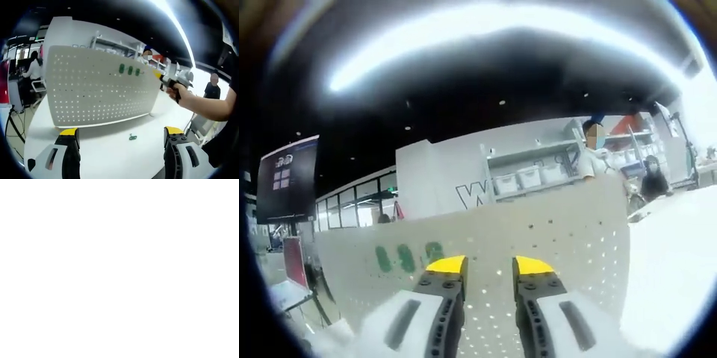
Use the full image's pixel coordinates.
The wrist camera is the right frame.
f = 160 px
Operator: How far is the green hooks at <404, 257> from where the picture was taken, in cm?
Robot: 19.0
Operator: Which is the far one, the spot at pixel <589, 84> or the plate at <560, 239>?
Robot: spot at pixel <589, 84>
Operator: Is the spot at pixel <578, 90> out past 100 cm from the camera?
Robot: Yep
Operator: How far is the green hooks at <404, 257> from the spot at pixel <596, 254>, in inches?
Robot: 11.0
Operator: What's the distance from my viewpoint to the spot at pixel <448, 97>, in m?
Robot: 2.022
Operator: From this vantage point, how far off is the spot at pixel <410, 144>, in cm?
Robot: 284.3
